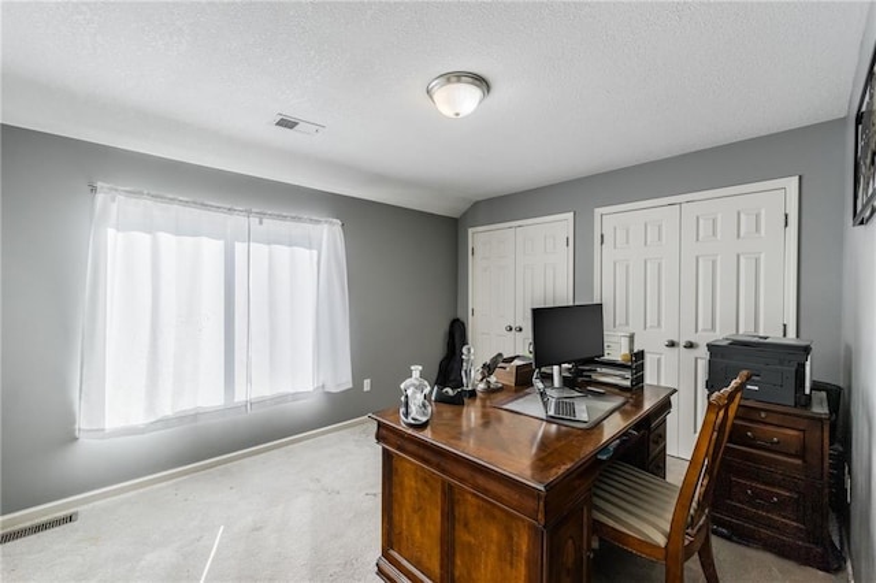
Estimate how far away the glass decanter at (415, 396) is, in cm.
161.5
